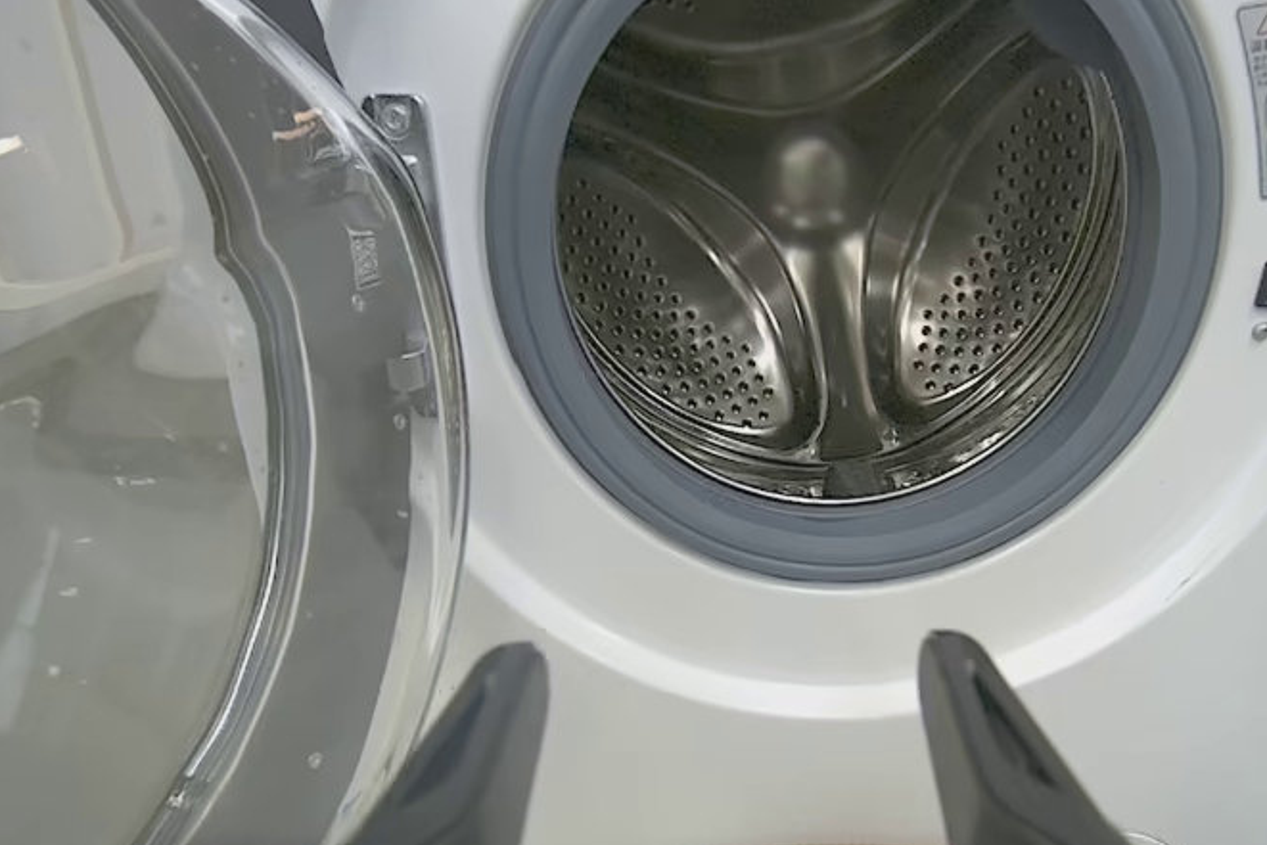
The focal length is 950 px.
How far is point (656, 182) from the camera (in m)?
0.707
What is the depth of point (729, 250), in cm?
73.2
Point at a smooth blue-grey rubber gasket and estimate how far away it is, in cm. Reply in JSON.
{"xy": [859, 543], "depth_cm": 48.8}
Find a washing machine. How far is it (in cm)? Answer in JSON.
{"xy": [832, 221], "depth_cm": 72.0}
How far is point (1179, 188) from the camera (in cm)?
40.7
